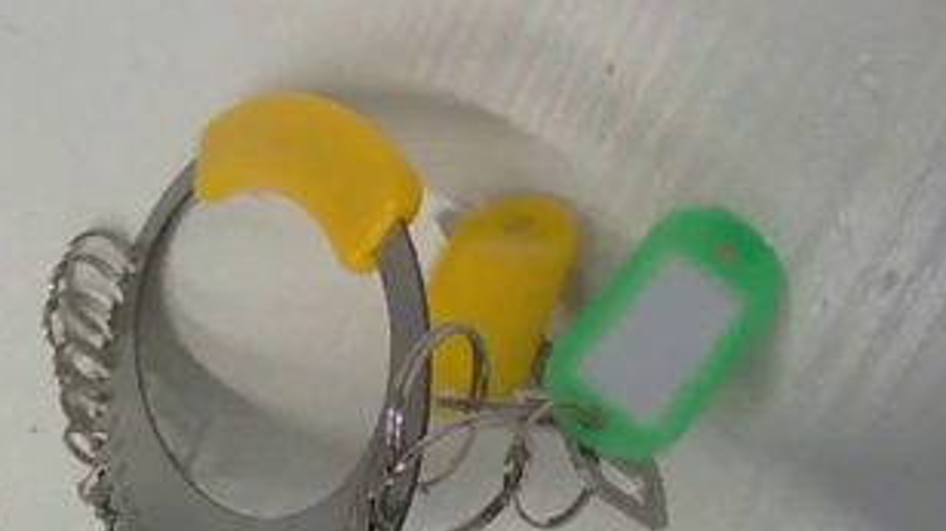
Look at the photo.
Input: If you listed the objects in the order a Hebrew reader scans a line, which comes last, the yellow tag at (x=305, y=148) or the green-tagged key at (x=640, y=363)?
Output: the yellow tag
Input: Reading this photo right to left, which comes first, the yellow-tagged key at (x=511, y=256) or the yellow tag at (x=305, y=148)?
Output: the yellow-tagged key
